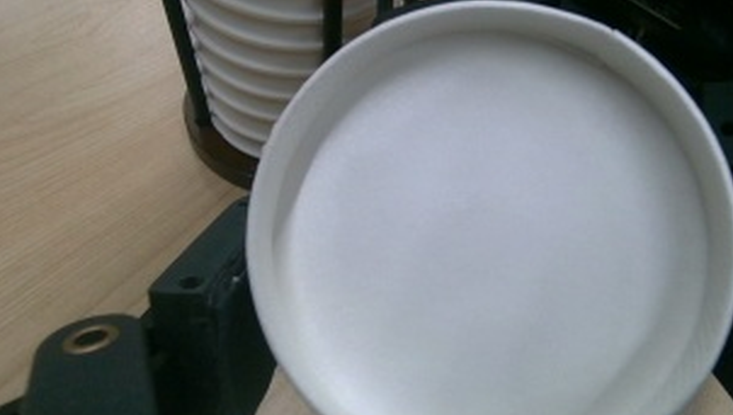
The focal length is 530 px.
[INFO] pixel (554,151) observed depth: 7.0 cm
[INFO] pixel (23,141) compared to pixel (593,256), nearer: Pixel (593,256)
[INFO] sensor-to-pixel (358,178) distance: 7.5 cm
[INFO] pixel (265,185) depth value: 7.4 cm
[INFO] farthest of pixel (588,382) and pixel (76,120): Pixel (76,120)
